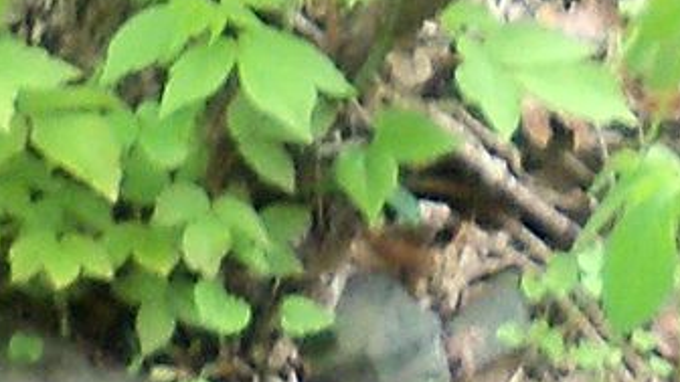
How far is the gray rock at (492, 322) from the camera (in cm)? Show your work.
Edges: (489, 277), (488, 369)
Physical size ~ 12.5 cm
Size in the image = sqrt((489 - 488)**2 + (369 - 277)**2) = 92 px
Focal length ~ 1630 px
Distance from the camera = focal length * physical size / size in the image = 1630 * 12.5 / 92 = 221.5 cm
